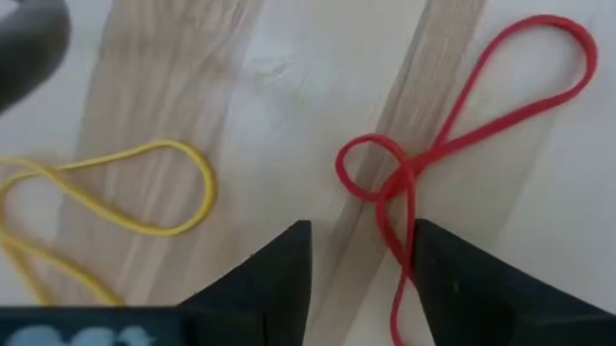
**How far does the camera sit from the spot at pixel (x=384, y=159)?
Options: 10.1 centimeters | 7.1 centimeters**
10.1 centimeters

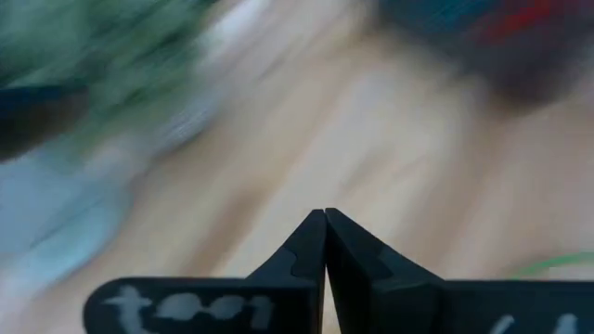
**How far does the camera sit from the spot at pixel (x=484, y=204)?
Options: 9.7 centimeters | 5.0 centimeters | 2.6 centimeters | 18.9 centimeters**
18.9 centimeters

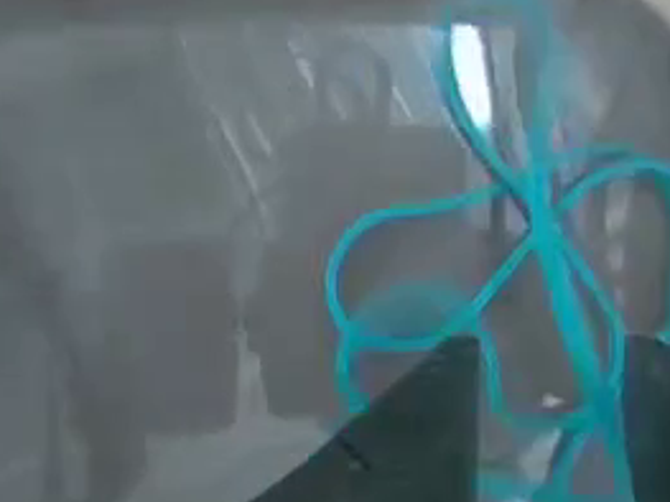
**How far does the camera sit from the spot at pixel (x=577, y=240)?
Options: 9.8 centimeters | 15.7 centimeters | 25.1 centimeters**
15.7 centimeters

